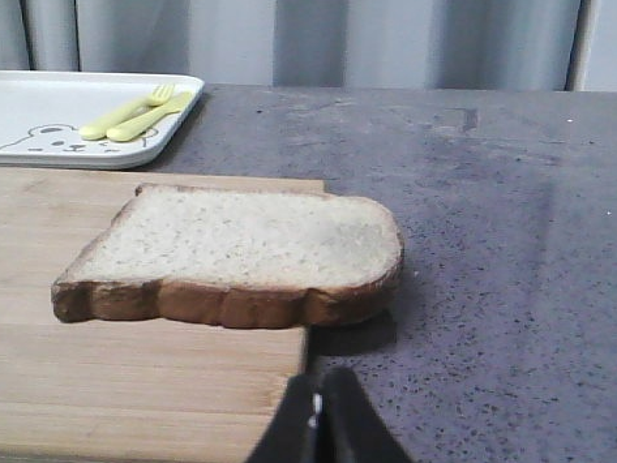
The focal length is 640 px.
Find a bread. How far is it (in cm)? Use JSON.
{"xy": [239, 258], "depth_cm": 27.6}
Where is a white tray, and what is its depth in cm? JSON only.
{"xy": [8, 118], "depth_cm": 56.4}
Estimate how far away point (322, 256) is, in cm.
28.0
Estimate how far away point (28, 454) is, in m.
0.199
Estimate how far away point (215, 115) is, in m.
0.604
